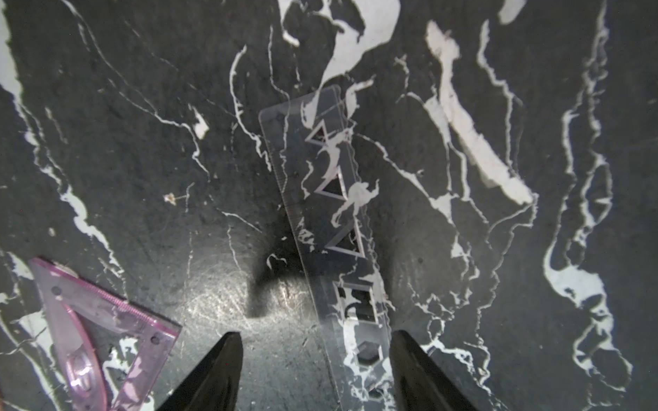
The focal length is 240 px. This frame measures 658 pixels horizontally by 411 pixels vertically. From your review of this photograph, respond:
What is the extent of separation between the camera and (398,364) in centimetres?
8.7

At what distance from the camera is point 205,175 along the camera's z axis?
9.0 centimetres

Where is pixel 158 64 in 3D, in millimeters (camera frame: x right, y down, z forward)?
(-60, -47, 81)

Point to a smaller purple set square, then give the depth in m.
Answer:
[99, 324], 0.102 m

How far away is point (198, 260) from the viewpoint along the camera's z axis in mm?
98

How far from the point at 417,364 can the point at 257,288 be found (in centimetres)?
6.6

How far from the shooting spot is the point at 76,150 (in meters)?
0.086

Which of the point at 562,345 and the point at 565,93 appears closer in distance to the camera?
the point at 565,93

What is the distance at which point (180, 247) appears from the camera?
0.096 m

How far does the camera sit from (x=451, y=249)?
0.101 meters

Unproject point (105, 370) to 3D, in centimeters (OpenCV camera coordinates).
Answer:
(-11.1, 7.6, 10.9)

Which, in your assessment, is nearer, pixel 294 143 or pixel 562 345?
pixel 294 143

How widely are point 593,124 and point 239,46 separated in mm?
131

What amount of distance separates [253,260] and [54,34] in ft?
0.335

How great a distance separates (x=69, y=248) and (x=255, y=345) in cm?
8.9

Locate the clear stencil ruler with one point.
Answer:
(336,214)

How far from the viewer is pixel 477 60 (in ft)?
0.279

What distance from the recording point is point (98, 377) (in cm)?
11.0
